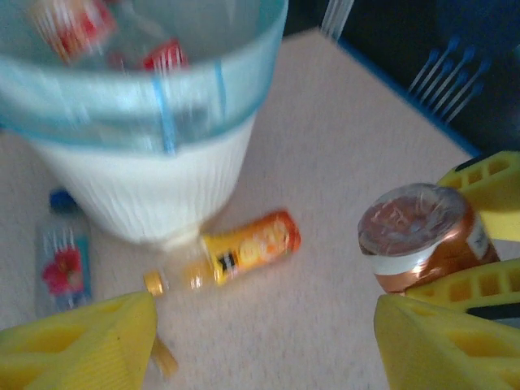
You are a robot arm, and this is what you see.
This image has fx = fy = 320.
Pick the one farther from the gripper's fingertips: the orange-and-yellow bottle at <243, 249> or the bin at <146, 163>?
the orange-and-yellow bottle
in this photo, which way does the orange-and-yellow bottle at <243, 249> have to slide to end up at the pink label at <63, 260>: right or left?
left
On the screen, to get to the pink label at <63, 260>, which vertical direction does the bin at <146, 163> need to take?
down
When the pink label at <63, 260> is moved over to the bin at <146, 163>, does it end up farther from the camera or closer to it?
closer
